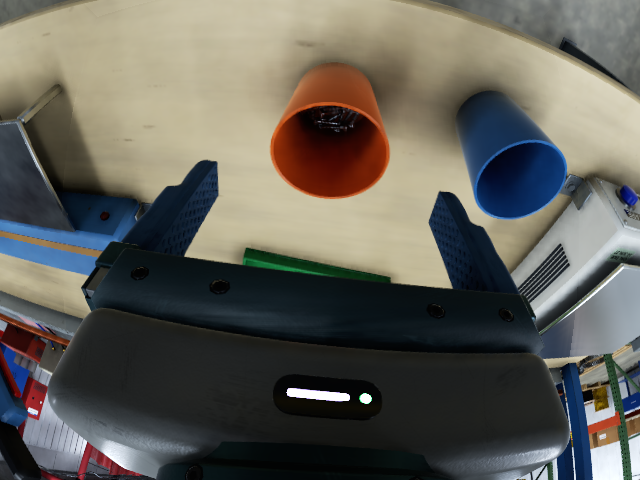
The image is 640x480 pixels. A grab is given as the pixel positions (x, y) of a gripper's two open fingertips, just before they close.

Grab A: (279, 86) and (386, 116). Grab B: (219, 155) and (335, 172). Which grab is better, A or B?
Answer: A

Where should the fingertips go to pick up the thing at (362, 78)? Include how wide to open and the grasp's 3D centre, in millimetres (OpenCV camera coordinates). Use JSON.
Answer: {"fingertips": [[278, 96], [390, 107]], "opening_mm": 90, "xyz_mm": [12, -110, 245]}

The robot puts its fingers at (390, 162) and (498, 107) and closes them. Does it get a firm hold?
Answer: No

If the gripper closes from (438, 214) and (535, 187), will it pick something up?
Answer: No

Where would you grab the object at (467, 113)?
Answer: [[460, 184], [556, 129]]

